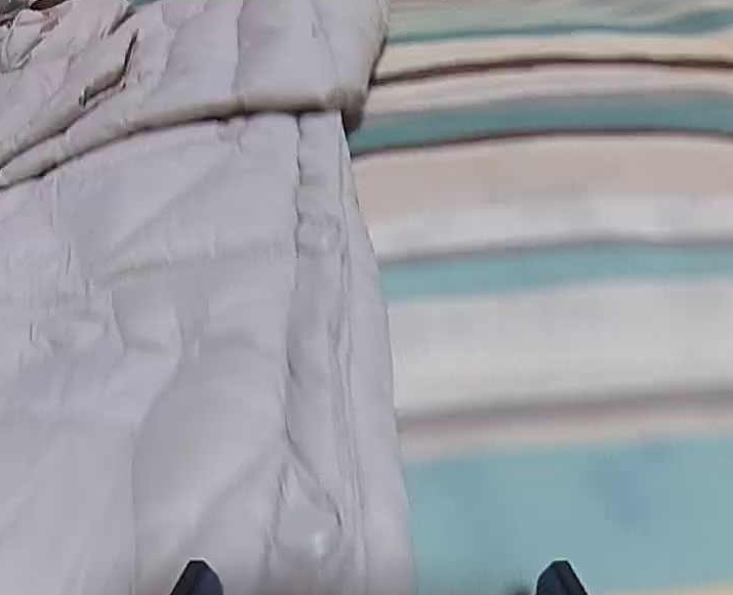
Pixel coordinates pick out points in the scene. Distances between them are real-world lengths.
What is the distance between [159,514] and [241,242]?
3.98 inches

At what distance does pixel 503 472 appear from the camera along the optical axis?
0.154 meters

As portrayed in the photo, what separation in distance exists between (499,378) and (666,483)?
0.056m

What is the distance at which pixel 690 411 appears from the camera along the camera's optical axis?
0.157 metres

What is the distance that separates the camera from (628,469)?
14.8 centimetres

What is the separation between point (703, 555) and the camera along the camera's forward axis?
0.126 m

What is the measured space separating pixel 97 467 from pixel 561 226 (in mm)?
172

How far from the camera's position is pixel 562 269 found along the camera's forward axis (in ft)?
0.678

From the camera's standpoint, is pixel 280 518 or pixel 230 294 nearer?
pixel 280 518

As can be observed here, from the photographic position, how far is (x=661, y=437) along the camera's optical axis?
0.500 feet

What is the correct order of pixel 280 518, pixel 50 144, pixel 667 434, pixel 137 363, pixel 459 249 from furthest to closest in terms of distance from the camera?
pixel 50 144 → pixel 459 249 → pixel 137 363 → pixel 667 434 → pixel 280 518

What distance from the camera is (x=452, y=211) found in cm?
23.9

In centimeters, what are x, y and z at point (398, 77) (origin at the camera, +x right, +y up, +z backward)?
(1.7, 12.3, -33.9)

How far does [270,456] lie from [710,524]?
0.110 meters

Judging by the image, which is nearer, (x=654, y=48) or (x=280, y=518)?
(x=280, y=518)

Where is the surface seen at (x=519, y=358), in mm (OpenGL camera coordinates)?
(44, -17, -181)

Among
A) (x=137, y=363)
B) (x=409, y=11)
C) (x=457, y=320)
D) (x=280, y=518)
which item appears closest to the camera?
(x=280, y=518)

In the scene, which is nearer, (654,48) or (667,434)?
(667,434)

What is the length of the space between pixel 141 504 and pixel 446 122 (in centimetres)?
22.0

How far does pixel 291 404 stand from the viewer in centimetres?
15.7

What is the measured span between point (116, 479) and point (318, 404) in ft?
0.179

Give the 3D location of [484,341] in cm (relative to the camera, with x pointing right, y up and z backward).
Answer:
(3.5, -1.3, -18.9)

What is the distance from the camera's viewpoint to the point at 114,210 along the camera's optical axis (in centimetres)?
23.4
